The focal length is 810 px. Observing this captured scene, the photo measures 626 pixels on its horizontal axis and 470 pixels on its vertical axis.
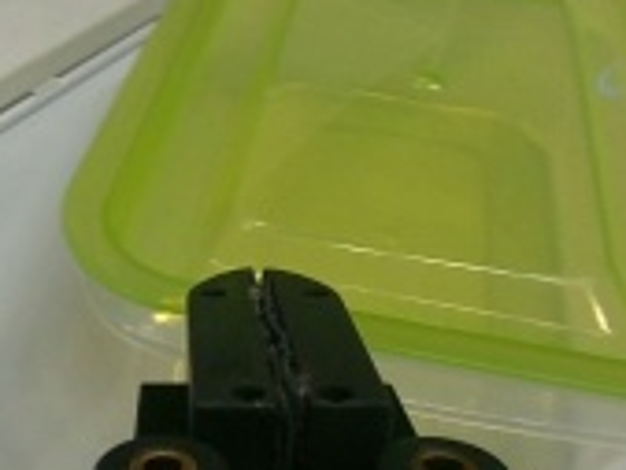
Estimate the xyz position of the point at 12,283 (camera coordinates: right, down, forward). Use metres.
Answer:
(-0.069, 0.011, 0.178)

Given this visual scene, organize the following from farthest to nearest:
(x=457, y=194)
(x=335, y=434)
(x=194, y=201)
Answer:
(x=457, y=194) → (x=194, y=201) → (x=335, y=434)

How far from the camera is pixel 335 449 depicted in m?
0.070

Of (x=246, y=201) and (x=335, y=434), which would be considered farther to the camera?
(x=246, y=201)

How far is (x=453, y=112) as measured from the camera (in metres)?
0.244

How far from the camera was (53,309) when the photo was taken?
17.4 centimetres

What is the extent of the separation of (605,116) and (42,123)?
0.496 feet

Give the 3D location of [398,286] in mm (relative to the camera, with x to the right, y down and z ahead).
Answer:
(19, 12, 193)

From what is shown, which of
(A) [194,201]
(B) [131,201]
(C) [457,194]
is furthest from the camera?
(C) [457,194]

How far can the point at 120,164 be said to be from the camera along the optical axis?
0.146 m

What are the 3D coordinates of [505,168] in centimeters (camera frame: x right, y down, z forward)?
(5.0, -1.7, 22.9)

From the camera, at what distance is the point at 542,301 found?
0.194 m

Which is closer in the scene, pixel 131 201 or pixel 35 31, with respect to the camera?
pixel 131 201

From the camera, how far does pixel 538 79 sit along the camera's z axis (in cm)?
23.7

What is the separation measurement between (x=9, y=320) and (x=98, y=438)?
3.8cm

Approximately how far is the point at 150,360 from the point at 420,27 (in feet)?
0.420

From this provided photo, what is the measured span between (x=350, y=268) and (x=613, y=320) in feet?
0.191

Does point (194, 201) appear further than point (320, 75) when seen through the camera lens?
No

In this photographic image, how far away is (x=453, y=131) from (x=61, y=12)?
0.121 meters

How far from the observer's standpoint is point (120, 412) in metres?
0.157

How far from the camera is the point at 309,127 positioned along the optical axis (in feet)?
0.755

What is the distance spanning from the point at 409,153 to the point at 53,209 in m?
0.097

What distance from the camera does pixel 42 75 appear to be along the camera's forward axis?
226 millimetres
